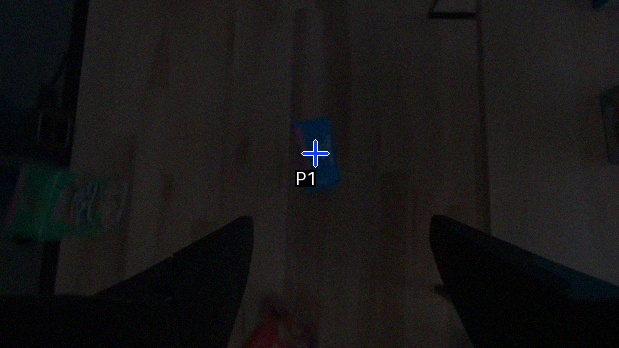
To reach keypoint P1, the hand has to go left.
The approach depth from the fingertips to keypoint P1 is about 213 millimetres.
